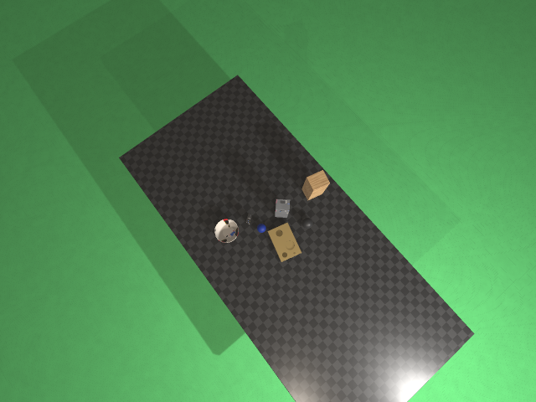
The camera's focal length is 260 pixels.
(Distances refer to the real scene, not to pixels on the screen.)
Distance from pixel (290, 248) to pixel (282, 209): 20.3 cm
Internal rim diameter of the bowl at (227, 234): 10.0 cm
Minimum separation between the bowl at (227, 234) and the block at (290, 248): 12.6 cm
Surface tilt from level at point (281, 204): 0°
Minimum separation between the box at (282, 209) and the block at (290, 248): 2.6 cm
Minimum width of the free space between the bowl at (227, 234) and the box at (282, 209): 16.7 cm
